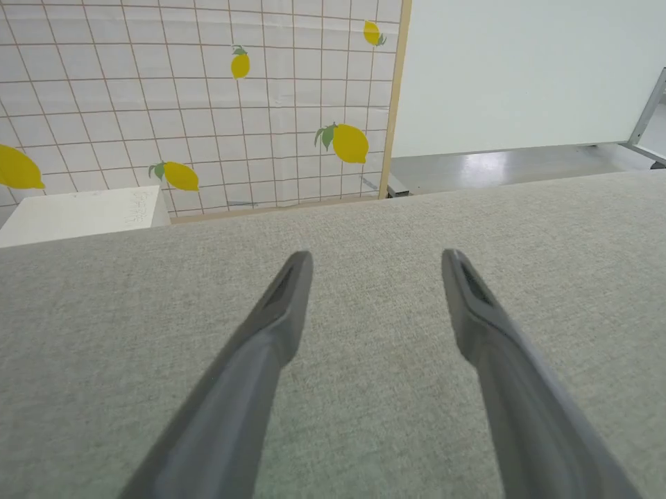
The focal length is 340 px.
In camera coordinates, the white box located at <73, 215> has a depth of 579 mm.
Looking at the spot at <639, 344> and the spot at <192, 154>, what sits nearer the lens is the spot at <639, 344>.
The straight-line distance between the spot at <201, 178> and the spot at <192, 154> is 50 mm.
